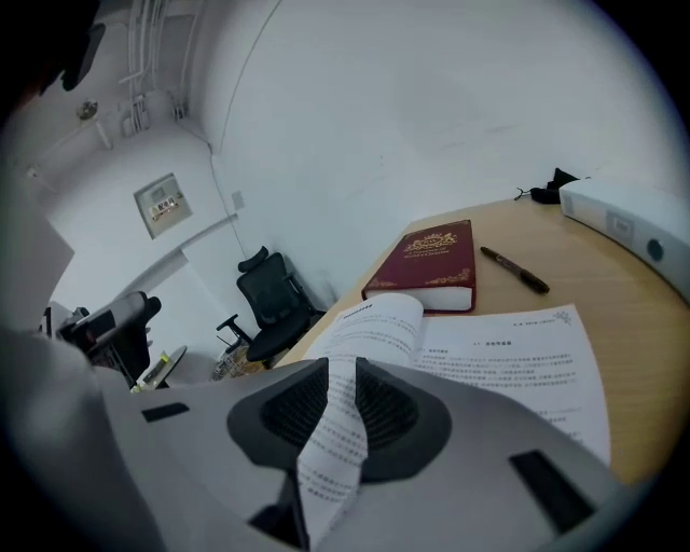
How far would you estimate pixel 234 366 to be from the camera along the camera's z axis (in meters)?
1.231

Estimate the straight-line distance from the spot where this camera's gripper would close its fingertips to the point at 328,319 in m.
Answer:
0.204

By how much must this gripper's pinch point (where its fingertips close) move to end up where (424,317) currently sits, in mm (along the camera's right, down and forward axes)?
(103, -6, 73)

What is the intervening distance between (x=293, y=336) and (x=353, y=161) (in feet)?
3.196

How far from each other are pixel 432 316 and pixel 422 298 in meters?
0.027

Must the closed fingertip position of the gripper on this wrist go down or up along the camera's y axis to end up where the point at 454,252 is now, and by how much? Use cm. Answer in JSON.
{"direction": "up", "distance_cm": 8.9}

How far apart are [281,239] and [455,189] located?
4.217 ft

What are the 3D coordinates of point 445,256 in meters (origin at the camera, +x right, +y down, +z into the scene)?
(0.148, -0.032, 0.211)

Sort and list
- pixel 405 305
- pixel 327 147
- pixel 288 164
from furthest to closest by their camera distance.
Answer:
pixel 288 164, pixel 327 147, pixel 405 305

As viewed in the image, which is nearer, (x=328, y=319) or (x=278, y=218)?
(x=328, y=319)

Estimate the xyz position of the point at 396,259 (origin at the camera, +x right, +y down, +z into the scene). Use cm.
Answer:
(9.6, -3.4, 28.5)

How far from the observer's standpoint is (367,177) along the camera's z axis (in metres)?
0.620

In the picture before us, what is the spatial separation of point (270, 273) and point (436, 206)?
133.5 cm

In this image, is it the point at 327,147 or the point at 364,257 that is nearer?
the point at 327,147

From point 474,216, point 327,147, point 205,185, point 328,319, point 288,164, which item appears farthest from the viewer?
point 205,185

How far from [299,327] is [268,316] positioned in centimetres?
52.3

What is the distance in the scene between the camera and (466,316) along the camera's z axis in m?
0.149

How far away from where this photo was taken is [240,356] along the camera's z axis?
1.292 metres

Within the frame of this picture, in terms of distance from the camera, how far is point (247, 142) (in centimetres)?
86.7

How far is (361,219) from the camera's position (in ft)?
2.530

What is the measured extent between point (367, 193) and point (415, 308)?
2.098 feet

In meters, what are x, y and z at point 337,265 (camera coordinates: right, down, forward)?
(-0.036, -0.085, 1.106)

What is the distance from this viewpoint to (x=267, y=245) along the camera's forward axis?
5.232 ft

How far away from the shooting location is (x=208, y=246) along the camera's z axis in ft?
4.192

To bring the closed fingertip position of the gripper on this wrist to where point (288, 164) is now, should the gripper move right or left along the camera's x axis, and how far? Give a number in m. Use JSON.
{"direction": "left", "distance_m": 0.311}

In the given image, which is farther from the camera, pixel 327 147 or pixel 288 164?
pixel 288 164

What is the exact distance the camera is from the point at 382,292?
228 mm
